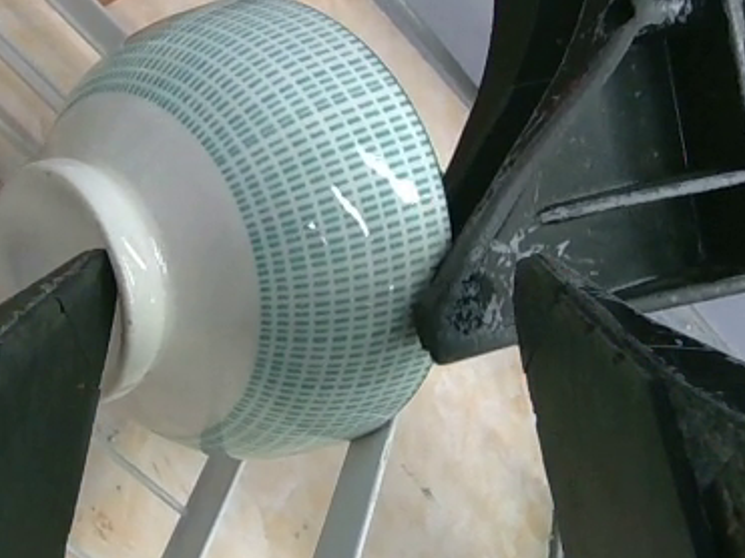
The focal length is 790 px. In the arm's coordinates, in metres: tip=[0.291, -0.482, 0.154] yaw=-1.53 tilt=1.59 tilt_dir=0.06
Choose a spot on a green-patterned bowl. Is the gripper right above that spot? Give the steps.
Green-patterned bowl: at (250, 167)
Where the gripper would land: (316, 274)
Offset right in the image ≈ -0.020 m
Offset up in the image ≈ 0.013 m
Image right, in the arm's axes = (cos(yaw), sin(yaw)) = (cos(-1.53), sin(-1.53)) = (0.041, -0.999)
Image up, in the arm's axes = (-sin(yaw), cos(yaw)) = (0.999, 0.041)
Move = offset right * image right + offset up * image up = -0.020 * (0.041, -0.999) + 0.013 * (0.999, 0.041) = (0.012, 0.021) m
Target = tip + move = (0.291, -0.482) + (0.012, 0.021) = (0.303, -0.461) m
Length of the move = sqrt(0.012^2 + 0.021^2) = 0.024 m
Lined up (within 0.02 m)? 0.024 >= 0.02, so no
